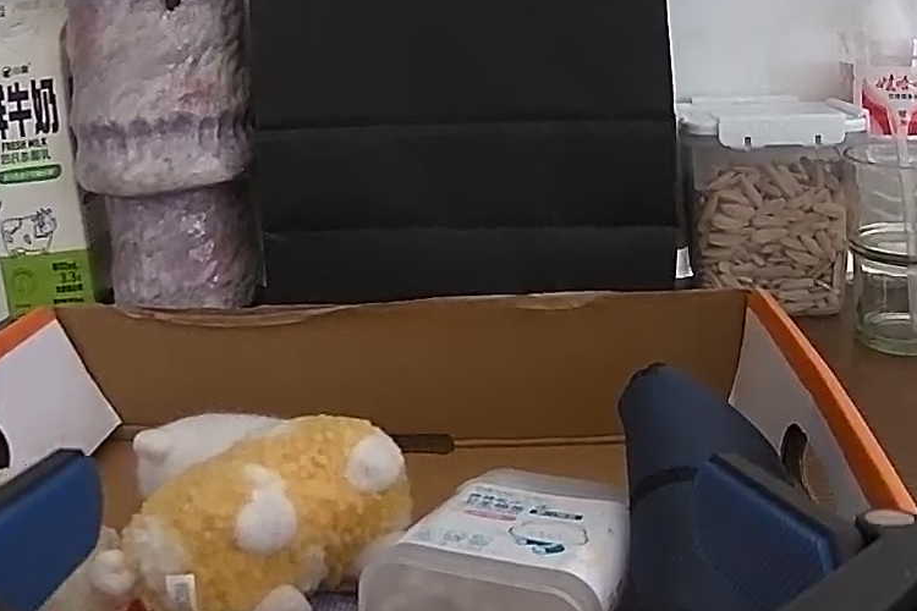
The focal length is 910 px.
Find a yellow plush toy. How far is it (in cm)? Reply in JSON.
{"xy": [231, 544], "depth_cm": 24.6}
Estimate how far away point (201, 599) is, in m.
0.24
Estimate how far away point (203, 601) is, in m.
0.24
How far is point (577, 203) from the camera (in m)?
0.53
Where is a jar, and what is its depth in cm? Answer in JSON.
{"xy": [762, 158], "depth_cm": 50.7}
